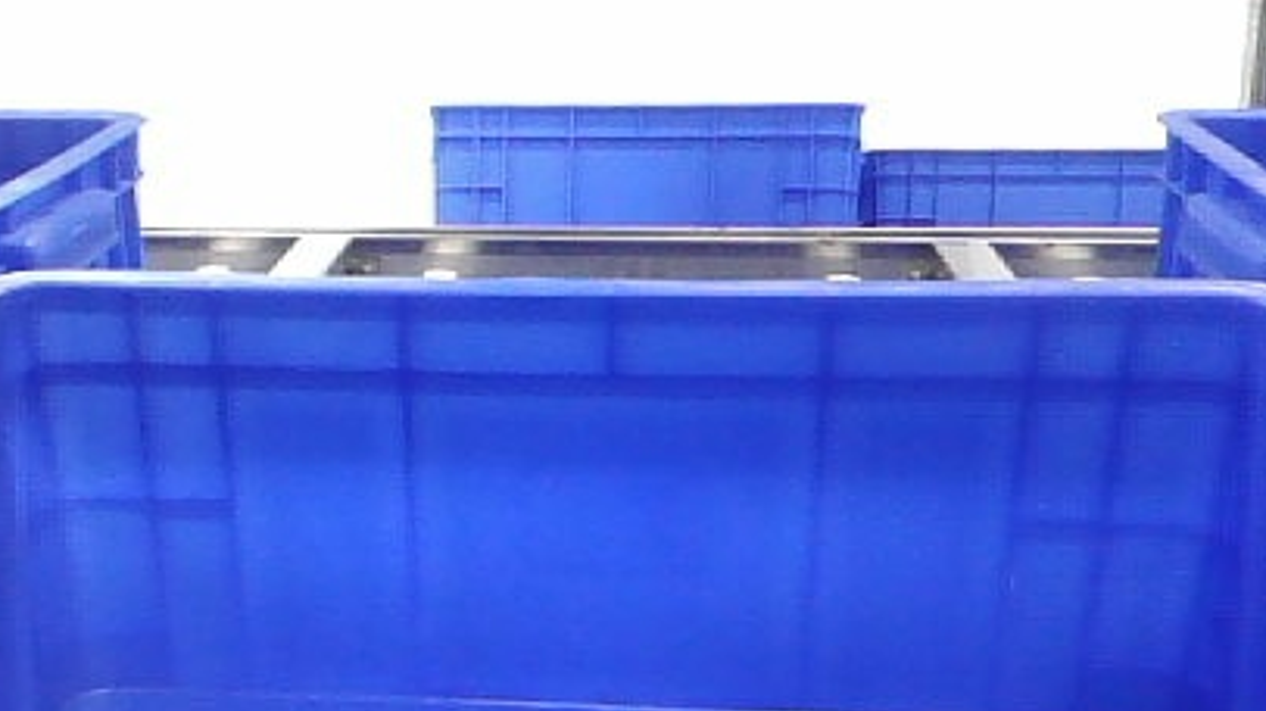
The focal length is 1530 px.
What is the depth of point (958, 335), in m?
0.491
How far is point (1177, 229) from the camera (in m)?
0.737
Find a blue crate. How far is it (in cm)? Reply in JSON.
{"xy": [512, 166], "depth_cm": 154.5}
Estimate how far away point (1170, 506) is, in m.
0.504
